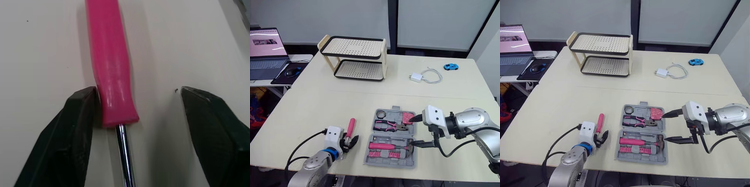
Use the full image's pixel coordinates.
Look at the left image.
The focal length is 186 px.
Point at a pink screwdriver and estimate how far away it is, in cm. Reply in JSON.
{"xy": [108, 64], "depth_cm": 9.3}
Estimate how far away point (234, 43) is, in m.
0.12
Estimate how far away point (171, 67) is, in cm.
11.0
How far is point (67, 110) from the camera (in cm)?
7.8
